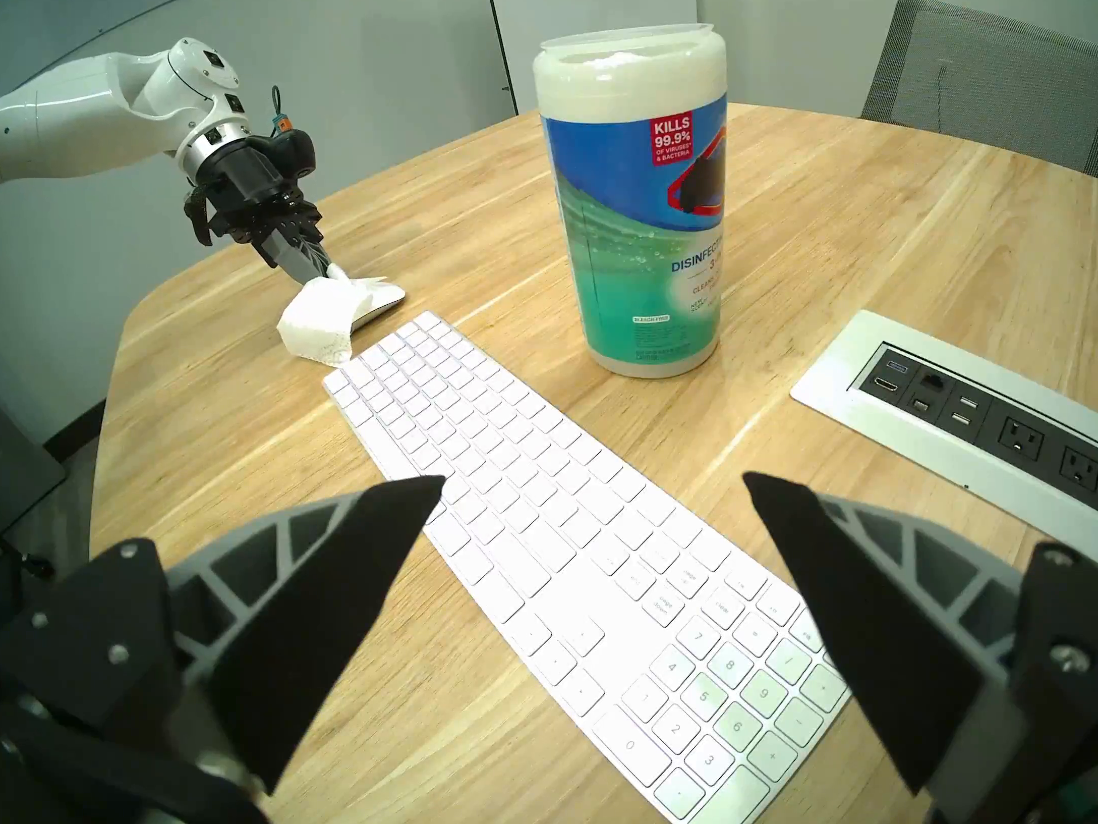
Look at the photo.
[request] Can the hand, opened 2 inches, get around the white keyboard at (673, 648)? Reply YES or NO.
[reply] NO.
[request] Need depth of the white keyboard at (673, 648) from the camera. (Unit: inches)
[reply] About 8.6 inches.
